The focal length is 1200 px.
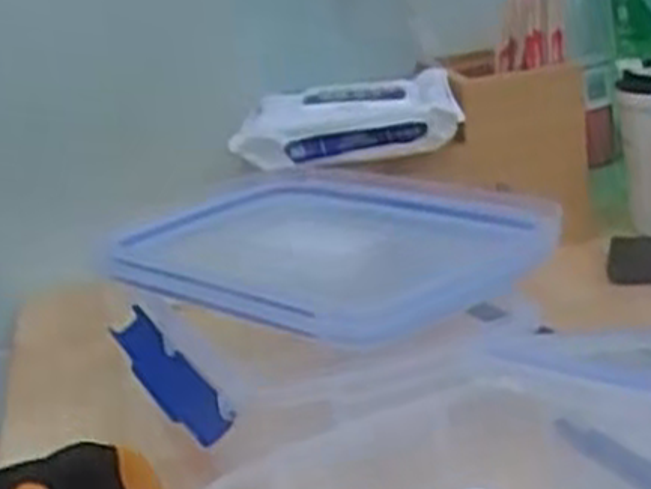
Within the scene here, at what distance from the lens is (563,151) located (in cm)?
96.0

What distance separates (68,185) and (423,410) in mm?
390

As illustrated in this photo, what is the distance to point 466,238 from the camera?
70.3 cm

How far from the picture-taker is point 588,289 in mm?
871

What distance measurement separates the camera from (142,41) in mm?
630

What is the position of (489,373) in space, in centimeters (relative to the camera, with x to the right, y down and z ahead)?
(7.4, 5.9, 53.9)

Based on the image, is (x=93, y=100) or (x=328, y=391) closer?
(x=328, y=391)

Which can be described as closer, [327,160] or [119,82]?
[119,82]

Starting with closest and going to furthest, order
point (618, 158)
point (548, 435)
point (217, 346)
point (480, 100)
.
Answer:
point (548, 435) < point (217, 346) < point (480, 100) < point (618, 158)

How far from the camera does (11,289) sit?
91.3cm

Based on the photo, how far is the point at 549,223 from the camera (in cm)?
66.0

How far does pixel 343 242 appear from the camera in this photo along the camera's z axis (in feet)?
2.37

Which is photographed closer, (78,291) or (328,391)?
(328,391)

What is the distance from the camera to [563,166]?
97.6cm

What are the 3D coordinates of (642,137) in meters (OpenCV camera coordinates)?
(0.243, -0.082, 0.912)

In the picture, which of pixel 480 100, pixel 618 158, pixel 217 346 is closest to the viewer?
pixel 217 346

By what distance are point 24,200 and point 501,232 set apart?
35.5 centimetres

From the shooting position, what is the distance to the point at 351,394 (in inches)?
22.25

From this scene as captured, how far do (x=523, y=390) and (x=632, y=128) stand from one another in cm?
44.8

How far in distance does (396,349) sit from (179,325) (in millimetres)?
167

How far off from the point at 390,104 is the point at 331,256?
0.23 meters

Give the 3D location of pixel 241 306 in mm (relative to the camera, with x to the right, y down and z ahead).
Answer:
(-45, 33, 643)

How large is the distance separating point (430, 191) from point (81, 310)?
11.57 inches
